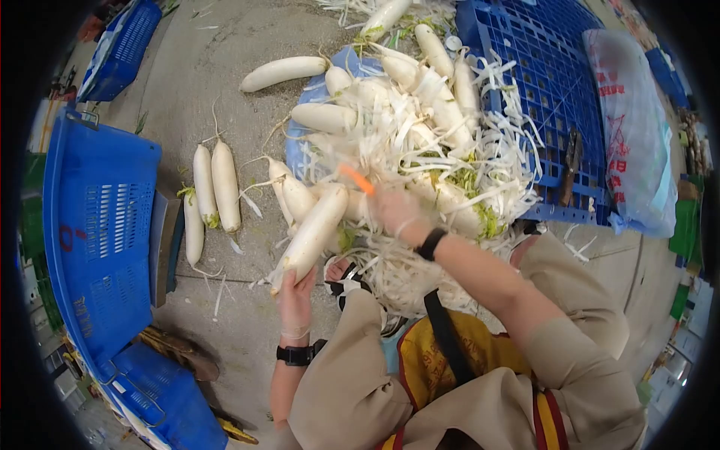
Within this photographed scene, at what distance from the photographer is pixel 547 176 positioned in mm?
423

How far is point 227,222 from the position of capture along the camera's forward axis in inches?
20.71

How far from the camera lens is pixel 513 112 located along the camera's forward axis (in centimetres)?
39.6

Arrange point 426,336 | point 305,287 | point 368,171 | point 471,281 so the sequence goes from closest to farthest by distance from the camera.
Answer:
point 471,281 < point 426,336 < point 305,287 < point 368,171

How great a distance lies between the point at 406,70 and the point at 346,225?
15.35 inches

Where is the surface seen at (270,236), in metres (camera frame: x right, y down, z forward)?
(-0.266, 0.017, 0.585)

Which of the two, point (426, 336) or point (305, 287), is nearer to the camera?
point (426, 336)

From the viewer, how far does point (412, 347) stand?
1.314 feet

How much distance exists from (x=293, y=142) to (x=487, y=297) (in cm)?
51.6

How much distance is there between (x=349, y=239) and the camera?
1.709ft

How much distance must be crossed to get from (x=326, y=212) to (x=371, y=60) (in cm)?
42.6

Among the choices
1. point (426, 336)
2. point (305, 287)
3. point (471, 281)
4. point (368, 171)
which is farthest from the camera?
point (368, 171)

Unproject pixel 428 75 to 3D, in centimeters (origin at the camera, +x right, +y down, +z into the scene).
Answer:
(12.1, -31.4, 38.2)

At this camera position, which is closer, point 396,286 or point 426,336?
point 426,336

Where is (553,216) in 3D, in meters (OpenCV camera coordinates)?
(0.472, -0.035, 0.450)

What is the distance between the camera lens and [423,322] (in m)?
0.418

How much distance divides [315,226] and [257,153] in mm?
325

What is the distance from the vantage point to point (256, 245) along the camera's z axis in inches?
23.21

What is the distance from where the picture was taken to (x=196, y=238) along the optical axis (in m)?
0.541

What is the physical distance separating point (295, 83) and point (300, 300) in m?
0.556

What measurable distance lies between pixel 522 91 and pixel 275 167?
2.122ft

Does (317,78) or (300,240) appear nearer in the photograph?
(300,240)

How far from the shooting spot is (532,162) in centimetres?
41.4
